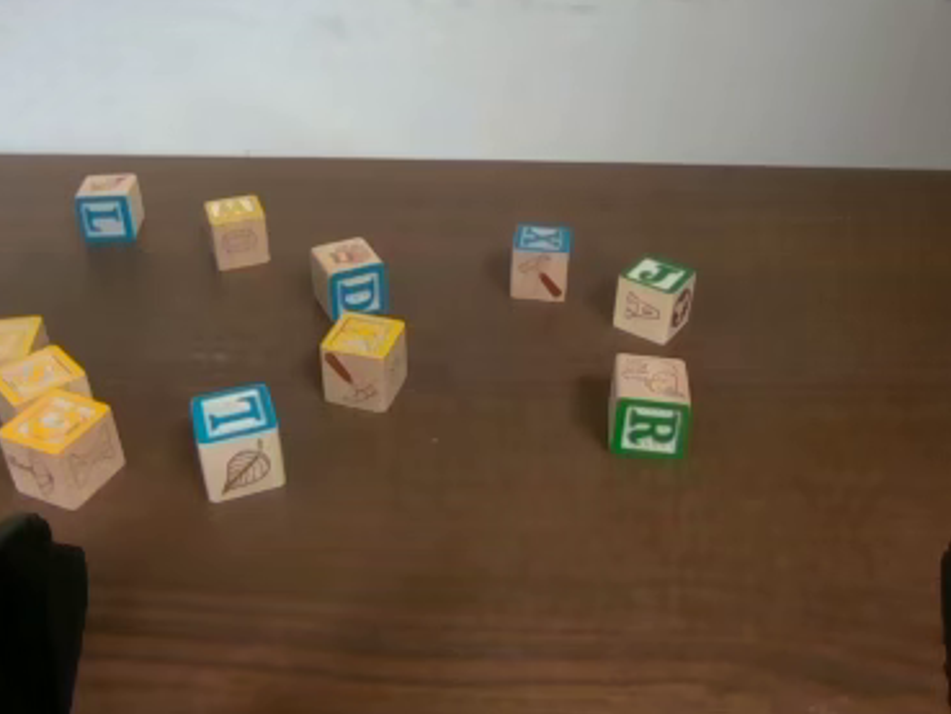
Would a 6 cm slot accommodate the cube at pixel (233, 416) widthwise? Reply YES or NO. YES
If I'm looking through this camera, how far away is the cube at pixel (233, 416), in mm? 324 mm
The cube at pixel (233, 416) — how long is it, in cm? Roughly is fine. 4 cm
